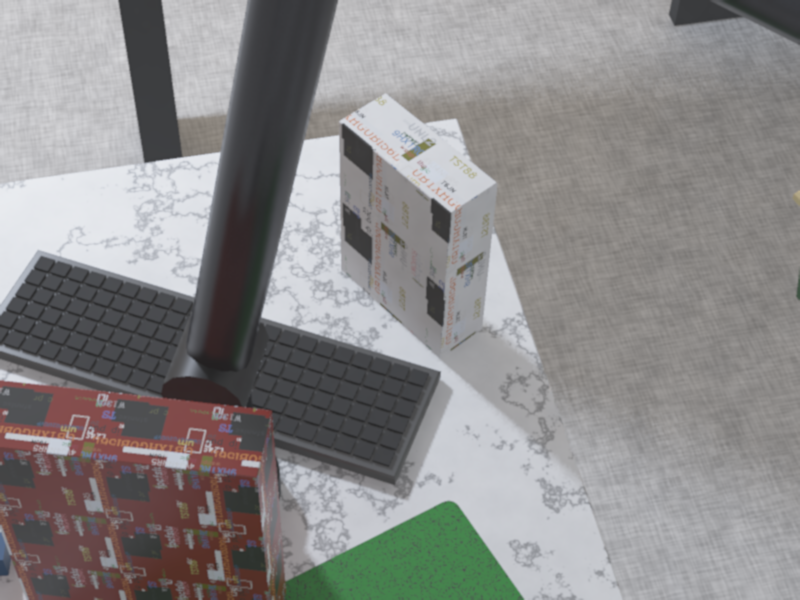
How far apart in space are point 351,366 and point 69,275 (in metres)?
0.303

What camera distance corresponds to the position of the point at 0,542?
129.5cm

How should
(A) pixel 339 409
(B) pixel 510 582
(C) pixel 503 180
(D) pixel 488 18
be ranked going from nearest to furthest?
(B) pixel 510 582
(A) pixel 339 409
(C) pixel 503 180
(D) pixel 488 18

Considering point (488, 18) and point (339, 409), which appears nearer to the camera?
point (339, 409)

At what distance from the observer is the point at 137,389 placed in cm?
141.6

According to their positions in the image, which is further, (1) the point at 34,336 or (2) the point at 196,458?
(1) the point at 34,336

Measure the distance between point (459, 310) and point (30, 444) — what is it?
49.3cm

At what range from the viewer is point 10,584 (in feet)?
4.269

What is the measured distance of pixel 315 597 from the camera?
129.8 centimetres

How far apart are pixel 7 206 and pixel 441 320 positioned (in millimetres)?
494

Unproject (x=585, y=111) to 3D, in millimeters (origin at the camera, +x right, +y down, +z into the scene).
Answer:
(347, -353, 2803)

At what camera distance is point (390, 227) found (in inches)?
55.01

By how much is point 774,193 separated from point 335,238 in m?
1.350

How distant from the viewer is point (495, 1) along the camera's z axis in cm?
299.4

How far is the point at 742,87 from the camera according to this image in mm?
2853

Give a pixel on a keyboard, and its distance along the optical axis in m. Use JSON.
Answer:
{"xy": [142, 335], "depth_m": 1.456}

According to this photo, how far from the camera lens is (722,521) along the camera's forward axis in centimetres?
225.6

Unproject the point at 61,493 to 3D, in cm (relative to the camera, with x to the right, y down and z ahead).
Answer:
(-24.9, 14.2, 110.0)
